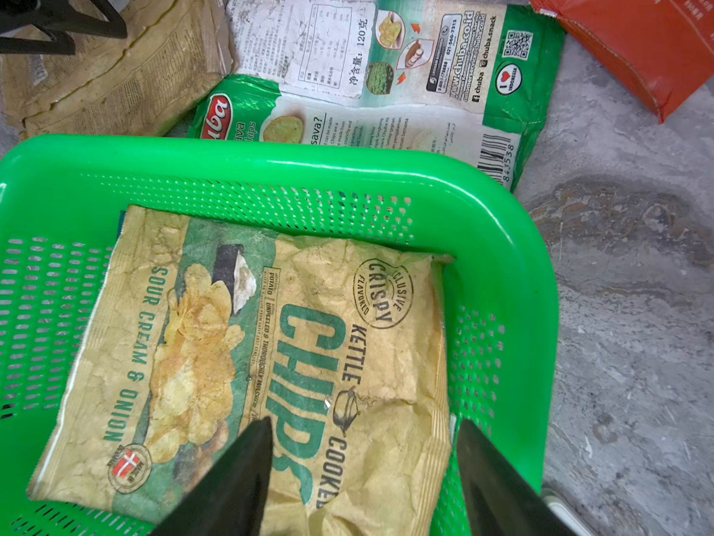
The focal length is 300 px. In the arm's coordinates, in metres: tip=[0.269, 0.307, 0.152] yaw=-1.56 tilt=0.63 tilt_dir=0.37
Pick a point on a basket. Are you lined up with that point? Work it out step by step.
Basket: at (406, 199)
Where the gripper would land if lowered straight down: (402, 371)
Offset right in the picture ≈ 0.008 m
Offset up in the picture ≈ 0.087 m
Picture right, in the arm's axes = (cos(yaw), sin(yaw)) = (cos(-1.56), sin(-1.56)) = (0.011, -1.000)
Picture up, in the arm's axes = (-sin(yaw), cos(yaw)) = (1.000, 0.011)
Move = offset right × picture right + offset up × picture up = 0.008 × (0.011, -1.000) + 0.087 × (1.000, 0.011) = (0.087, -0.007) m
New position = tip + move = (0.269, 0.307) + (0.087, -0.007) = (0.356, 0.300) m
Length of the move = √(0.087² + (-0.007)²) = 0.087 m
Lined up (within 0.02 m)? 0.087 ≥ 0.02, so no
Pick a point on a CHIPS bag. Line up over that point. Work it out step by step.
CHIPS bag: at (245, 324)
Where the gripper would land if lowered straight down: (402, 371)
Offset right in the picture ≈ -0.115 m
Offset up in the picture ≈ 0.022 m
Picture right, in the arm's axes = (cos(yaw), sin(yaw)) = (cos(-1.56), sin(-1.56)) = (0.011, -1.000)
Picture up, in the arm's axes = (-sin(yaw), cos(yaw)) = (1.000, 0.011)
Move = offset right × picture right + offset up × picture up = -0.115 × (0.011, -1.000) + 0.022 × (1.000, 0.011) = (0.021, 0.115) m
New position = tip + move = (0.269, 0.307) + (0.021, 0.115) = (0.290, 0.422) m
Length of the move = √(0.021² + 0.115²) = 0.117 m
Already lined up (within 0.02 m)? 0.117 ≥ 0.02, so no
